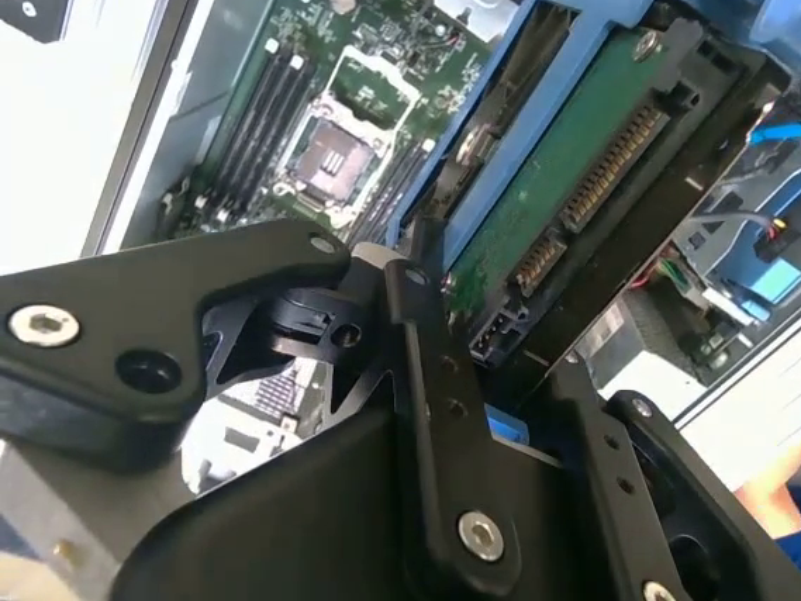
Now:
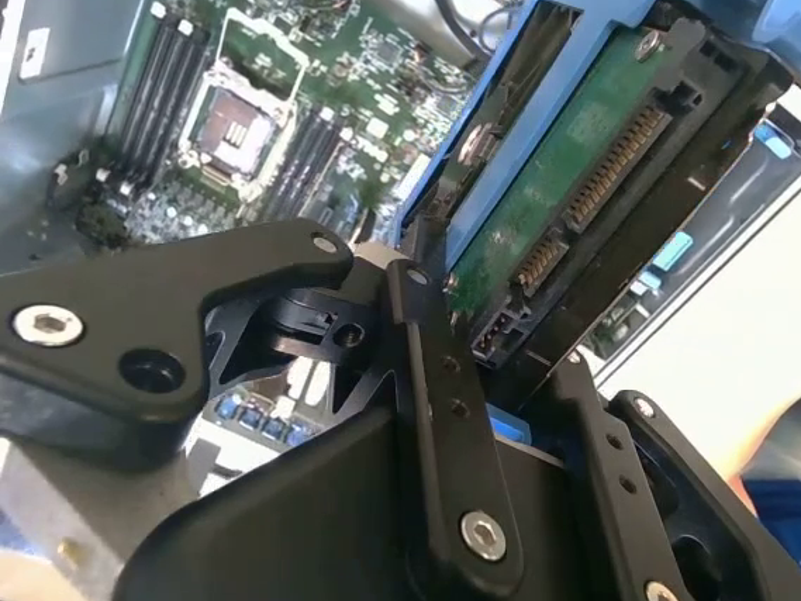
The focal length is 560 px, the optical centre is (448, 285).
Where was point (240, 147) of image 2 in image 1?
[336, 175]
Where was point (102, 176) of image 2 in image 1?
[200, 203]
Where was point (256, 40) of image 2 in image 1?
[362, 73]
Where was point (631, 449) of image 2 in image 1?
on the gripper
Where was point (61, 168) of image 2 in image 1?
[168, 197]
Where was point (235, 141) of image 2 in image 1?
[332, 169]
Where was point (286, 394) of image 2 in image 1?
hidden
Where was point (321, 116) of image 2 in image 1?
[420, 146]
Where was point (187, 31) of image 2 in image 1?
[298, 66]
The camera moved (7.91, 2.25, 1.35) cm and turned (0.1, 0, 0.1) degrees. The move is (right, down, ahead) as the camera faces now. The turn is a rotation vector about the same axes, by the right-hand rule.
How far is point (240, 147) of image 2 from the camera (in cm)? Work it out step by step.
Match in image 1: (336, 175)
Lens distortion: small
Without the rotation = (336, 175) rotated by (-0.1, 0, -0.1) degrees = (336, 176)
Parallax in x = 336 − 240 = 96 px
Pixels from centre = 336 − 448 = -112 px
Depth = (focal length × move right − pixels from centre × move ahead) / parallax = (560 × 7.91 − (-112) × 1.35) / 96 = (4429.6 − (-151.2)) / 96 = 4580.8 / 96 = 47.7 cm
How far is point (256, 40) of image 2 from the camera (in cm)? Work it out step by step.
Match in image 1: (362, 73)
Lens distortion: small
Without the rotation = (362, 73) rotated by (-0.1, 0, -0.1) degrees = (362, 74)
Parallax in x = 362 − 256 = 106 px
Pixels from centre = 362 − 448 = -86 px
Depth = (focal length × move right − pixels from centre × move ahead) / parallax = (560 × 7.91 − (-86) × 1.35) / 106 = (4429.6 − (-116.1)) / 106 = 4545.7 / 106 = 42.9 cm
